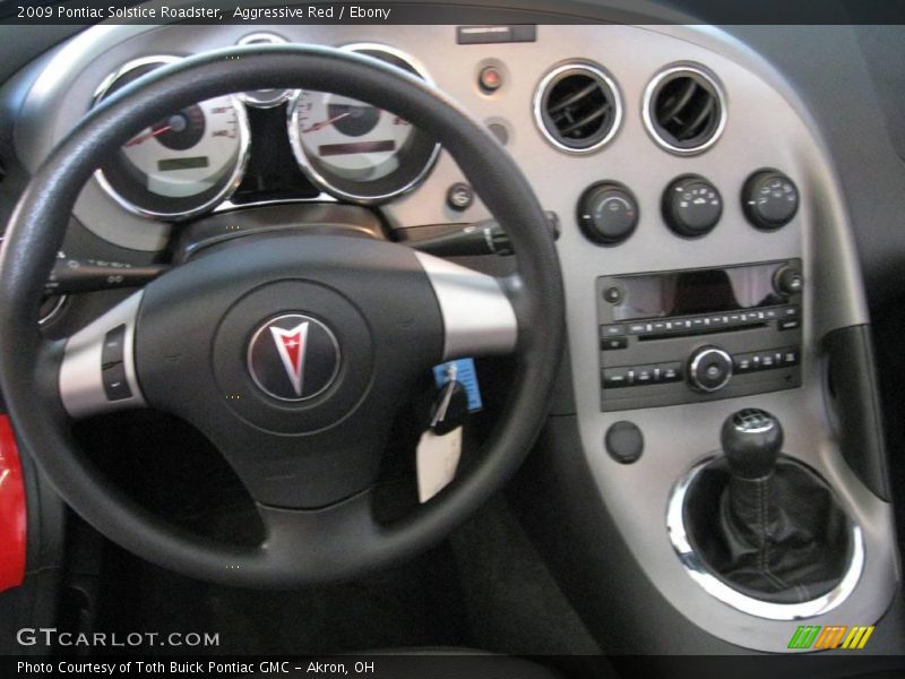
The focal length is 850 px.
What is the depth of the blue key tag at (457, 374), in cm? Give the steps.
Edge pixels: (459, 359), (471, 413)
True size ≈ 6.1 cm
Apparent size = sqrt((471 - 459)^2 + (413 - 359)^2) = 55 px
Distance = focal length * true size / apparent size = 850 * 6.1 / 55 = 94.3 cm
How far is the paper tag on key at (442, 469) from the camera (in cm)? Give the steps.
Edge pixels: (425, 430), (425, 502)
True size ≈ 7.0 cm
Apparent size = 502 - 430 = 72 px
Distance = focal length * true size / apparent size = 850 * 7.0 / 72 = 82.6 cm
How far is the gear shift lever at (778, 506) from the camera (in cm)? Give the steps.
Edge pixels: (723, 424), (843, 578)
True size ≈ 22.6 cm
Apparent size = sqrt((843 - 723)^2 + (578 - 424)^2) = 195 px
Distance = focal length * true size / apparent size = 850 * 22.6 / 195 = 98.5 cm
